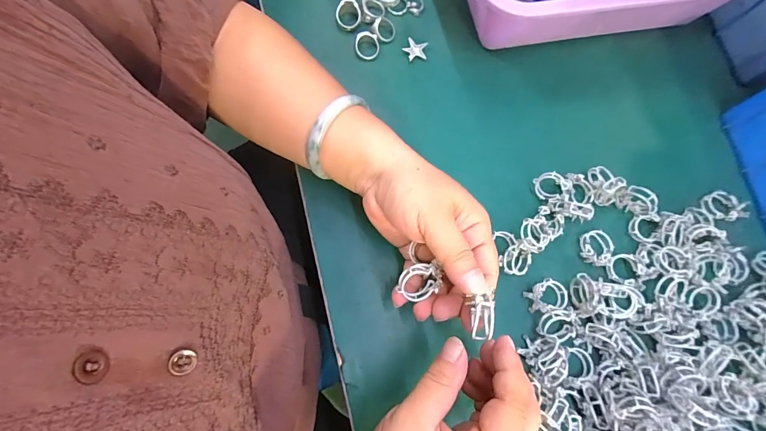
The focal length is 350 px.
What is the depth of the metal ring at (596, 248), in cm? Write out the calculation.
Endpoints: (596, 230), (596, 266)
True size ≈ 3.1 cm
Apparent size = 266 - 230 = 36 px
Depth = focal length * true size / apparent size = 350 * 3.1 / 36 = 30.1 cm
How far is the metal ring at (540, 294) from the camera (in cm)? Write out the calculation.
Endpoints: (523, 295), (568, 295)
True size ≈ 3.6 cm
Apparent size = 568 - 523 = 45 px
Depth = focal length * true size / apparent size = 350 * 3.6 / 45 = 28.0 cm
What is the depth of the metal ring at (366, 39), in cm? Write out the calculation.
Endpoints: (366, 30), (366, 61)
True size ≈ 2.9 cm
Apparent size = 61 - 30 = 31 px
Depth = focal length * true size / apparent size = 350 * 2.9 / 31 = 32.7 cm
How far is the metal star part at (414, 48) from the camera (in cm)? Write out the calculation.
Endpoints: (402, 47), (425, 47)
True size ≈ 2.3 cm
Apparent size = 425 - 402 = 23 px
Depth = focal length * true size / apparent size = 350 * 2.3 / 23 = 35.0 cm
